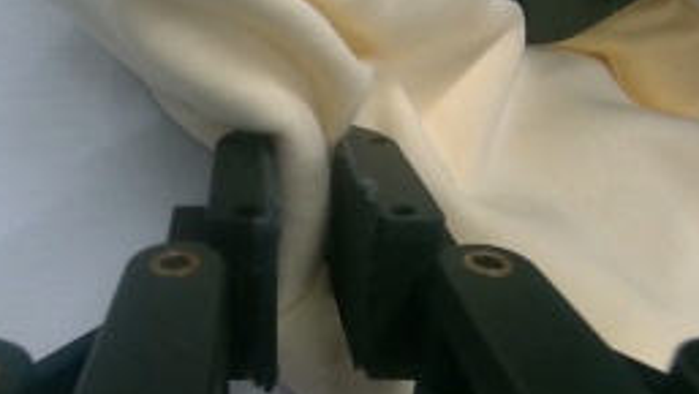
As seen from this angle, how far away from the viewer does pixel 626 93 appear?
17.4cm

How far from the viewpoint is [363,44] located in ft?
0.366

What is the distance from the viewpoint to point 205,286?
0.066 meters

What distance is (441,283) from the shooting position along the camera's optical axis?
7.2cm

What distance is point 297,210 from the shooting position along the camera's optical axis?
98 millimetres

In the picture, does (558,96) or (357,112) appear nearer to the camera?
(357,112)

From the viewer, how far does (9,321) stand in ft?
0.295

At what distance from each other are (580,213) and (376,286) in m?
0.082

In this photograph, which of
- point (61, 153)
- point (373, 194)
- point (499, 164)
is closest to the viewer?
point (373, 194)

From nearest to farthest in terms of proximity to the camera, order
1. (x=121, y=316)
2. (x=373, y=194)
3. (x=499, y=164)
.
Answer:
(x=121, y=316) → (x=373, y=194) → (x=499, y=164)

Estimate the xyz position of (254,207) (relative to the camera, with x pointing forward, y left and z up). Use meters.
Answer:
(0.077, 0.013, -0.001)

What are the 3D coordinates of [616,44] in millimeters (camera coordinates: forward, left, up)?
(170, -69, 40)

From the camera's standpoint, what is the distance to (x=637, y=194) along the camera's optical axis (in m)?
0.156

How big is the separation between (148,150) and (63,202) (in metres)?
0.019

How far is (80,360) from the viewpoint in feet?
0.212

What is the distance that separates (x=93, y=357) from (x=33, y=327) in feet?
0.153

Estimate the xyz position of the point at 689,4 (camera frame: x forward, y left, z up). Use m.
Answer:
(0.175, -0.089, 0.051)

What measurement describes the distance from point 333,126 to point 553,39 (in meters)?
0.077

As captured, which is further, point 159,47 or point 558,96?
point 558,96

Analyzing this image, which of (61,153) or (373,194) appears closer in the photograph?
(373,194)

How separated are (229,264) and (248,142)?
0.081 ft

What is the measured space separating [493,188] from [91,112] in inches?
3.42

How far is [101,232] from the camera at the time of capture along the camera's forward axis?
10.2 centimetres
